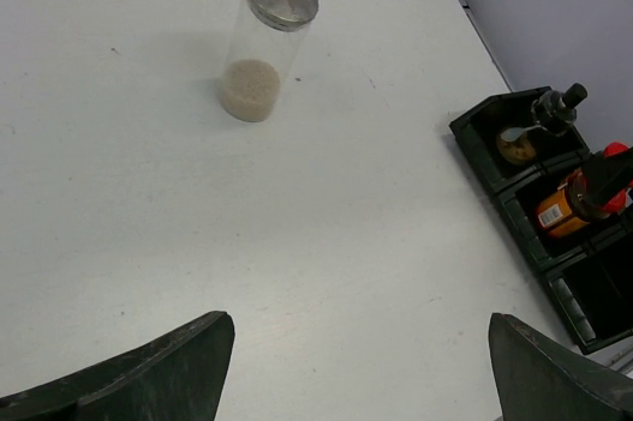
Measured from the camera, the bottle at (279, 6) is 42.0cm away.
